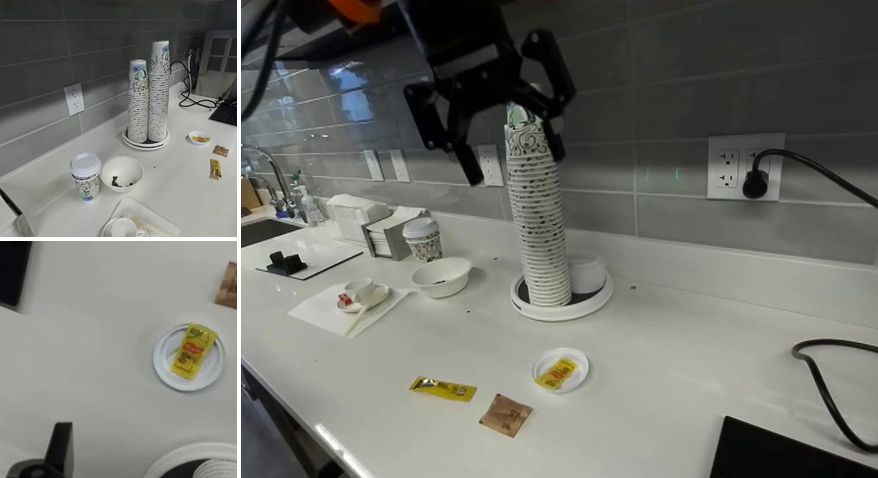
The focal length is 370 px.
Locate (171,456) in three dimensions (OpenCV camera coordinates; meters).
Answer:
(0.080, 0.147, 0.561)

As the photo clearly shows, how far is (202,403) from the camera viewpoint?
1.729 ft

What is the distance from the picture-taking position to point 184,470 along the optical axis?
0.556 meters

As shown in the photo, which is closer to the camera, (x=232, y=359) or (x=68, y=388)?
(x=232, y=359)

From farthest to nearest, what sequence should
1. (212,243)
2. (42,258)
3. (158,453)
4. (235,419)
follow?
(158,453) > (235,419) > (42,258) > (212,243)

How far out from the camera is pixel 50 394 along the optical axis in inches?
22.08

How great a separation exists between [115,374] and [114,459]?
0.148m

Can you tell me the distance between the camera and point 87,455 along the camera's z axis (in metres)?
0.593

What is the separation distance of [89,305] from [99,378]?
10.6 centimetres

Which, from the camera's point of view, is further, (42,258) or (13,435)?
(13,435)

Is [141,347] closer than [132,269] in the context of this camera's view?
No

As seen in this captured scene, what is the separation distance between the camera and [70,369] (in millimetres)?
539

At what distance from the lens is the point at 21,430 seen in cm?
59.5

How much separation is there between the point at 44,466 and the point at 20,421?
19.59 inches

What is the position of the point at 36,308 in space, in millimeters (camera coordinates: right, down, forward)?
(-112, -69, 513)

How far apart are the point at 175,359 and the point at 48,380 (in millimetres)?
188

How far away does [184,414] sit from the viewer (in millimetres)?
538

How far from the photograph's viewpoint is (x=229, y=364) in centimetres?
50.0

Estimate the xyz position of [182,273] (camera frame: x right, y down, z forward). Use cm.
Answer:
(7.7, -10.4, 46.7)

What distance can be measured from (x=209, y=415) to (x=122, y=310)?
0.193m

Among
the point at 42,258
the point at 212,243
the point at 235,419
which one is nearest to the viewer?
the point at 212,243

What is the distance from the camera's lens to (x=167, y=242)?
18.03 inches
